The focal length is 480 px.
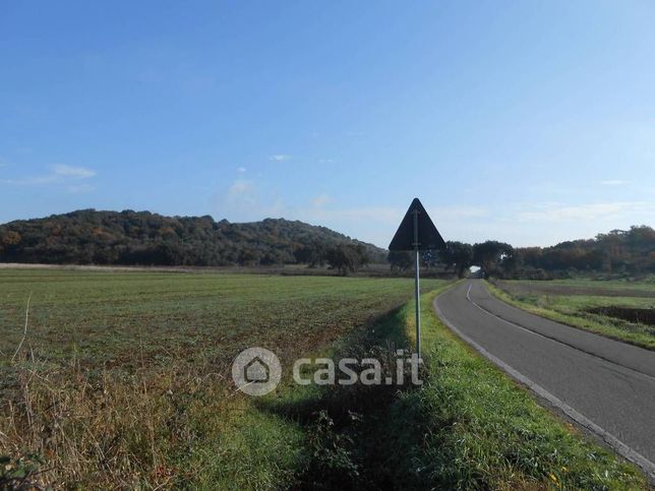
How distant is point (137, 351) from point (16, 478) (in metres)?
11.0

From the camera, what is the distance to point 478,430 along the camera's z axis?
4879 millimetres

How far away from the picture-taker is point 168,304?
3058 cm

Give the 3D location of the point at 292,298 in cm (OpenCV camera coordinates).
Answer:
(-269, 405, 3678)

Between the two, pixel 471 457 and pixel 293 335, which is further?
pixel 293 335

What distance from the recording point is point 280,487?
16.5 feet

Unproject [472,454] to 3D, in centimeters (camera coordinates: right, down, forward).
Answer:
(132, 190, 437)

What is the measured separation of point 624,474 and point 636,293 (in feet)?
177

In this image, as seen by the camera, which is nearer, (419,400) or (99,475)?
(99,475)

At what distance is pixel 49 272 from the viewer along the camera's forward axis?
228 feet

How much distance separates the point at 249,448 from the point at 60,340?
41.3 ft

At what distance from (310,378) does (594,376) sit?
5.26 meters

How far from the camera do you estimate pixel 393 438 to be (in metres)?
5.83

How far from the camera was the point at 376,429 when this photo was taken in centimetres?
634

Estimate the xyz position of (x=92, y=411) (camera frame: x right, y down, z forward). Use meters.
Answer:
(-2.62, 1.85, 5.35)

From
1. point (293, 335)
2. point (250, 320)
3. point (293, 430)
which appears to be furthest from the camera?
point (250, 320)

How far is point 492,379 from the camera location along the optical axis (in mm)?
7457

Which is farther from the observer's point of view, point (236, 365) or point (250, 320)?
point (250, 320)

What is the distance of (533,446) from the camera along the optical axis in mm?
4441

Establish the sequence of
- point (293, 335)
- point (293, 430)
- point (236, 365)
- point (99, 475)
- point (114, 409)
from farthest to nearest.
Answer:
point (293, 335)
point (236, 365)
point (293, 430)
point (114, 409)
point (99, 475)

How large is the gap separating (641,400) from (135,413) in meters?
7.09

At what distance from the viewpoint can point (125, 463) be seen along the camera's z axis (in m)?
4.55

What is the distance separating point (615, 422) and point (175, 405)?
5.49m
